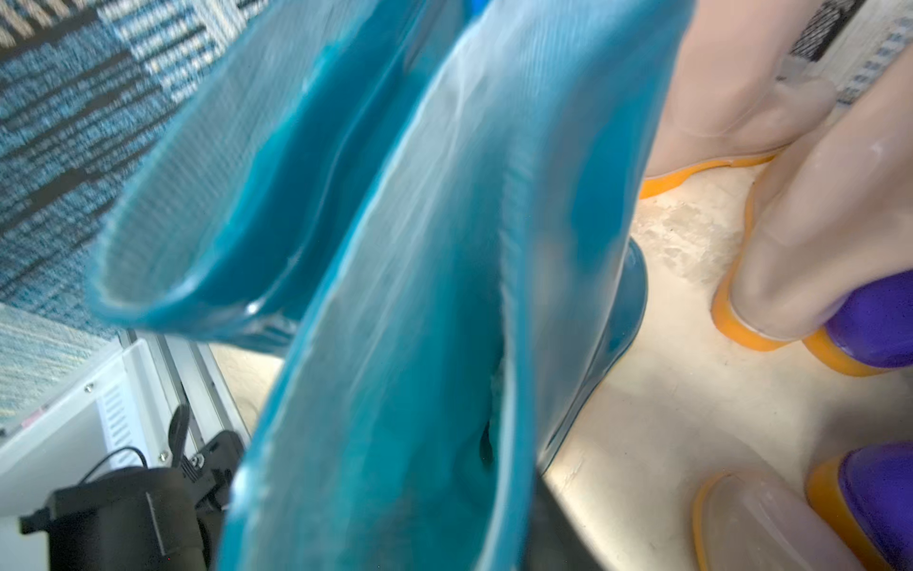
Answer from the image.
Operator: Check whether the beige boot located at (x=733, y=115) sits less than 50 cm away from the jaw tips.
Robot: Yes
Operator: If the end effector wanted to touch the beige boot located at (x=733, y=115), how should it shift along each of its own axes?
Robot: Right by 26.1 cm, then up by 8.4 cm, then forward by 27.1 cm
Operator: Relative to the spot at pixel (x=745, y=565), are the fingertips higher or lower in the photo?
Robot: Higher
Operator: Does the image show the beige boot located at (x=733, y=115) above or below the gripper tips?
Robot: Above
